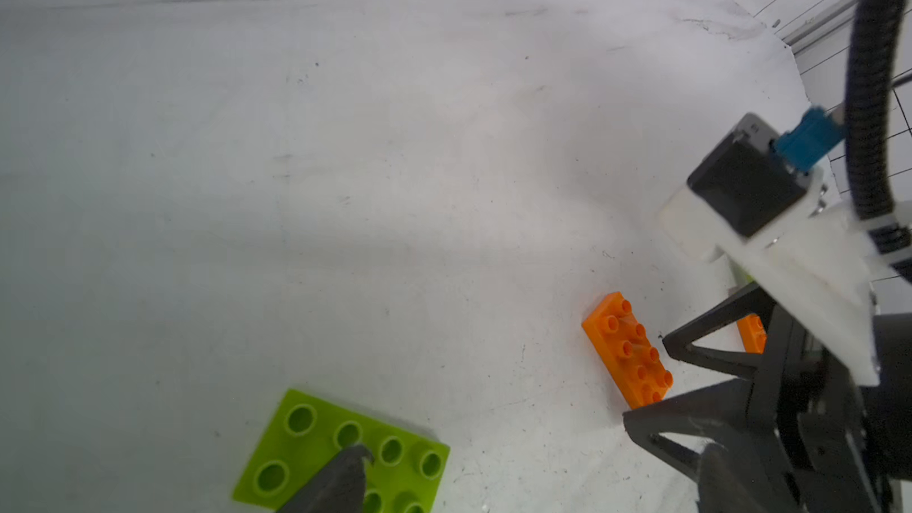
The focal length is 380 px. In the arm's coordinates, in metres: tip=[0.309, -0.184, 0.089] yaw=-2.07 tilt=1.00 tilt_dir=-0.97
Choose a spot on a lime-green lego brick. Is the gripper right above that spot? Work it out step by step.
Lime-green lego brick: pixel (289, 458)
Where the gripper would land: (416, 440)
Error right in the image: about -0.042 m
Error up in the image: about -0.004 m
Image right, in the arm's axes = (cos(yaw), sin(yaw)) = (cos(-2.07), sin(-2.07)) = (-0.479, -0.878)
Image up, in the arm's axes = (-sin(yaw), cos(yaw)) = (0.878, -0.479)
Move = error right * image right + error up * image up = -0.042 * (-0.479, -0.878) + (-0.004) * (0.878, -0.479) = (0.017, 0.039) m
Target = tip + move = (0.309, -0.184) + (0.017, 0.039) = (0.326, -0.145) m
Length of the move = sqrt(0.017^2 + 0.039^2) = 0.043 m
Lined up (within 0.02 m)? 0.043 >= 0.02, so no
